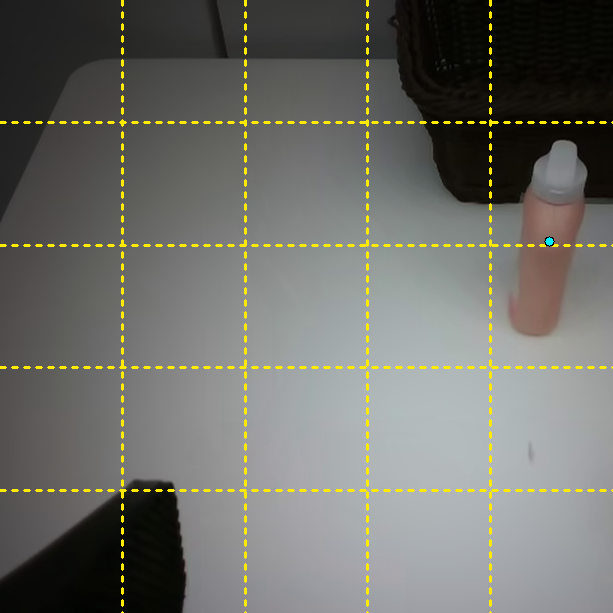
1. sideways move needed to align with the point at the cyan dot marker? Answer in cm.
7.1 centimetres right
